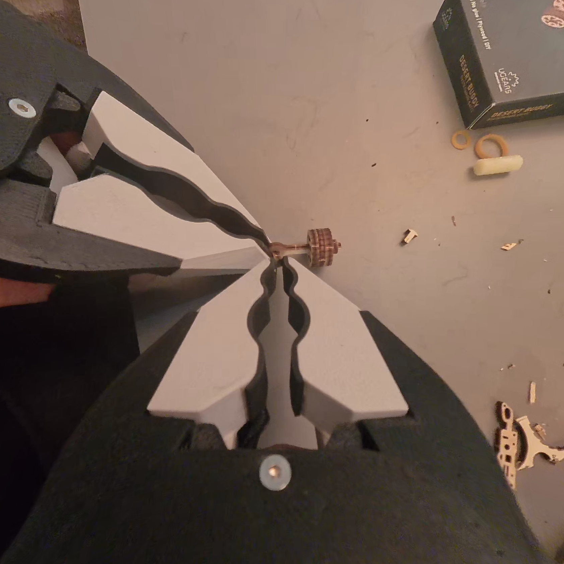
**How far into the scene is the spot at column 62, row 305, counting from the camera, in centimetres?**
15.6 centimetres.

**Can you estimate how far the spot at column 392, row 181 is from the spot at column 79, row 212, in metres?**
0.172 metres.

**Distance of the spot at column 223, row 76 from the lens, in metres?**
0.191 metres.

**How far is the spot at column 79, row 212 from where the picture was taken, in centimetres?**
8.4 centimetres.

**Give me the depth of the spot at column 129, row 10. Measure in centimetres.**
19.7 centimetres.

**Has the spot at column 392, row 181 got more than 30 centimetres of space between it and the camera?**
No.

